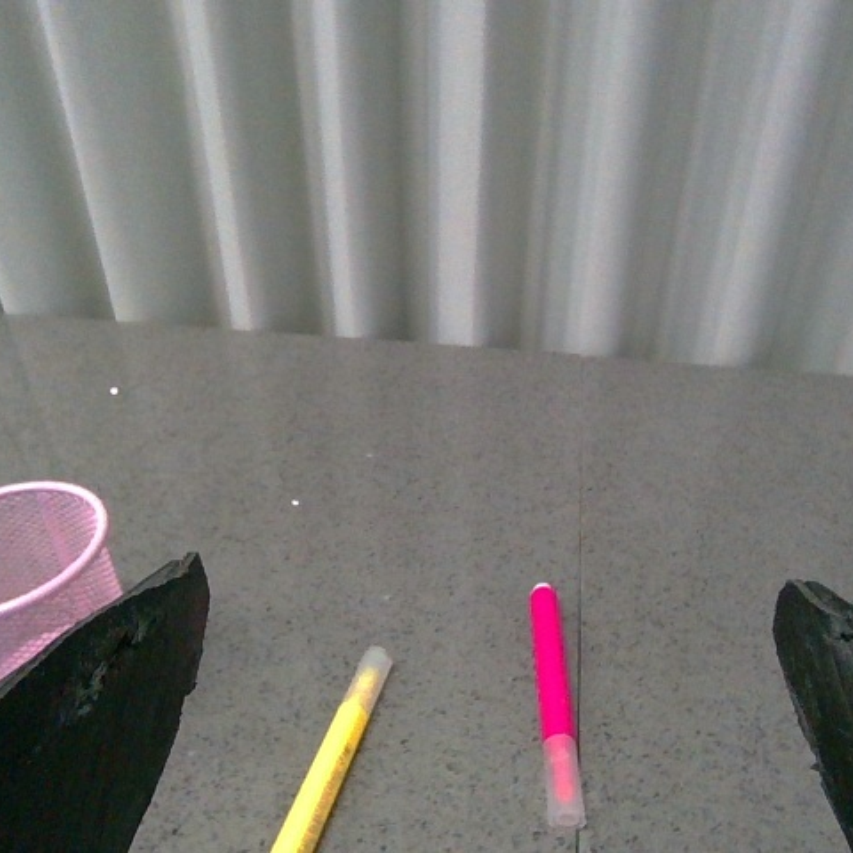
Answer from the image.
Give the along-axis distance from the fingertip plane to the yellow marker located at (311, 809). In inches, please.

3.9 inches from the fingertips.

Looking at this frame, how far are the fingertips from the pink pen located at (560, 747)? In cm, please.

25.5 centimetres, roughly.

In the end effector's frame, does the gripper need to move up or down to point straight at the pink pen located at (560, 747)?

The gripper should go down.

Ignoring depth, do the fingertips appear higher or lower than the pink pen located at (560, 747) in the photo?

The fingertips are higher in the photo.

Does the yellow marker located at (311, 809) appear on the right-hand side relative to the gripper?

no

